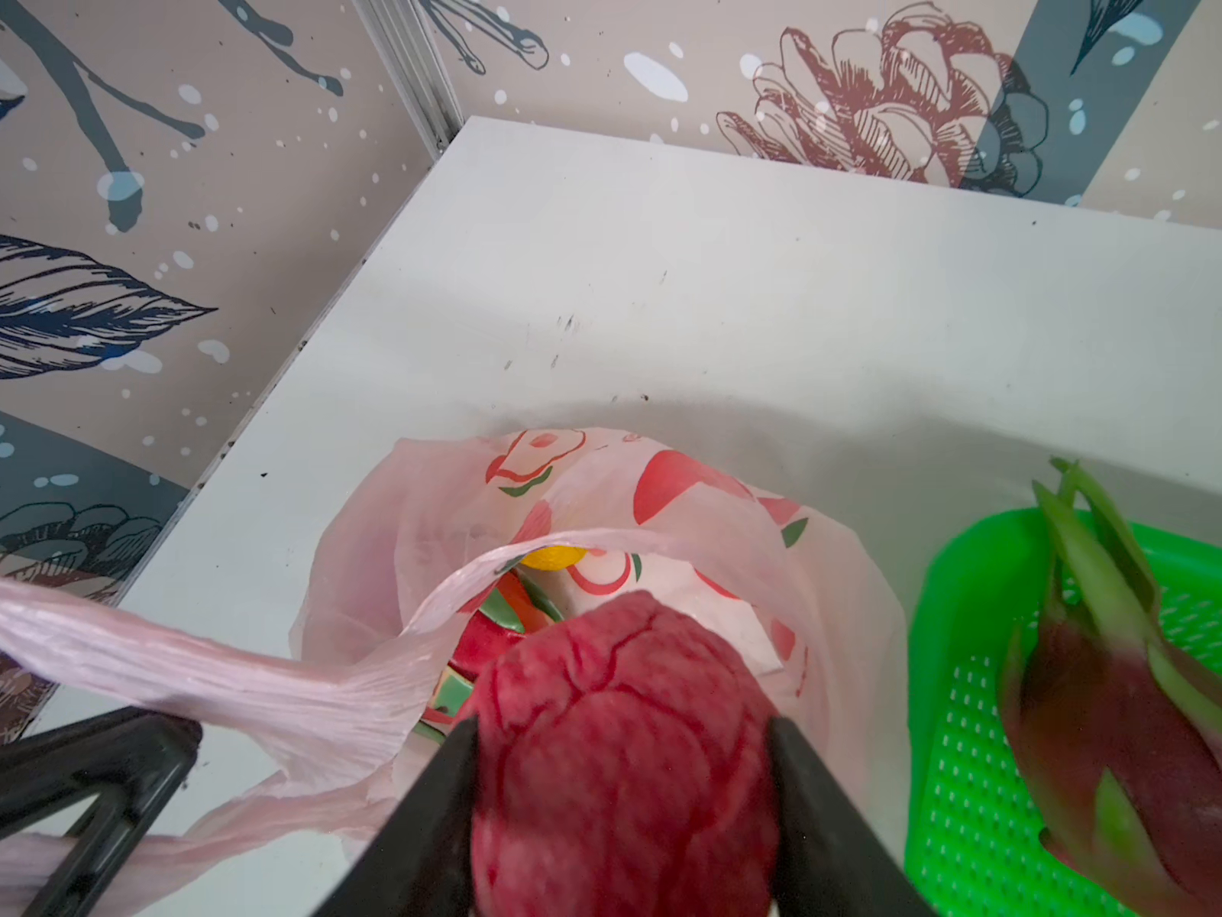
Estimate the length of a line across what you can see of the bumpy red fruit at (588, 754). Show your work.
Real size ≈ 4.8 cm
Edge pixels: (480, 754), (767, 754)
Size in the image = 767 − 480 = 287 px
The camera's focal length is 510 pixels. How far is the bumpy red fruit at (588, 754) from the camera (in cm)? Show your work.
Distance = focal length × real size / size in the image = 510 × 4.8 / 287 = 8.5 cm
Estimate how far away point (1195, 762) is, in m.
0.185
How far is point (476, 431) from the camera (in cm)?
40.9
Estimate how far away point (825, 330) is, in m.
0.397
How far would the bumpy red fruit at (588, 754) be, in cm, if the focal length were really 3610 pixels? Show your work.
Distance = focal length × real size / size in the image = 3610 × 4.8 / 287 = 60.4 cm
